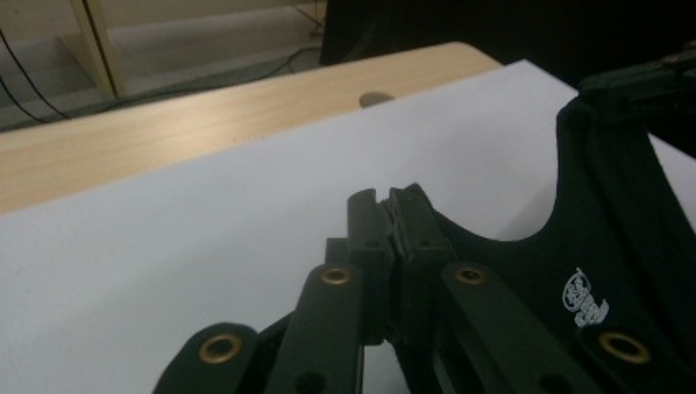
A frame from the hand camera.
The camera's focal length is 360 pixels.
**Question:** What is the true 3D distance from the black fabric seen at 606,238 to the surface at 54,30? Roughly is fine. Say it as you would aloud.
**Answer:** one hundred thirty-nine centimetres

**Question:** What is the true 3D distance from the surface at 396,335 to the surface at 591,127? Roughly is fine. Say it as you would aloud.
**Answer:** eighteen centimetres

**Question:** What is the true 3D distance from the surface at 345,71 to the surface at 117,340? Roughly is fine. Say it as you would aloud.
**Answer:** thirty-five centimetres

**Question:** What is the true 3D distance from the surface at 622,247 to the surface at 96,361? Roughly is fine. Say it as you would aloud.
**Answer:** twenty-seven centimetres

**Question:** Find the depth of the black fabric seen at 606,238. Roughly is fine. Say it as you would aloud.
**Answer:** nineteen centimetres

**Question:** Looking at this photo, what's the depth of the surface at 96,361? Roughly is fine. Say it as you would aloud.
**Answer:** sixteen centimetres

